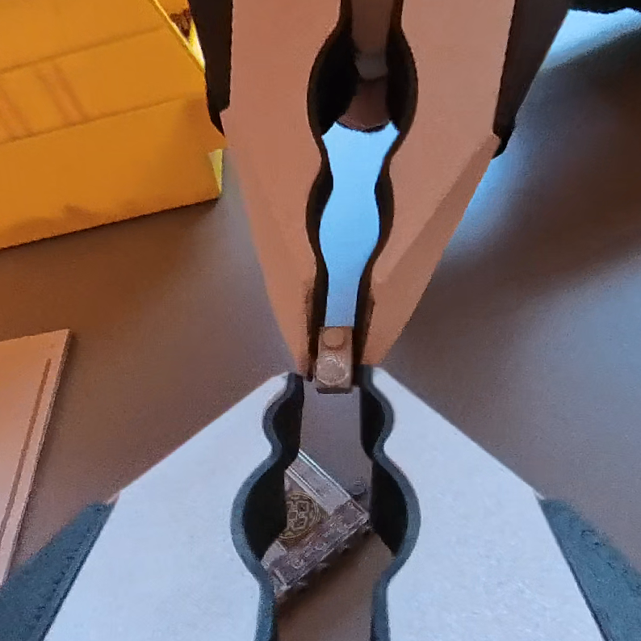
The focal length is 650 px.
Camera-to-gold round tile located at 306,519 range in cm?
18.3
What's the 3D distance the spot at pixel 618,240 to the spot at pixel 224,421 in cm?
18.4
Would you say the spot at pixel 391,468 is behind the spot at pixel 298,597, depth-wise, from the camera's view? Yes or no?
No
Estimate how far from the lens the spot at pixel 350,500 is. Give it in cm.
18.6
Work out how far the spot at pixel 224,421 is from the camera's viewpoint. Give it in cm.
11.3
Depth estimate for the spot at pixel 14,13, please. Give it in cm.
24.1
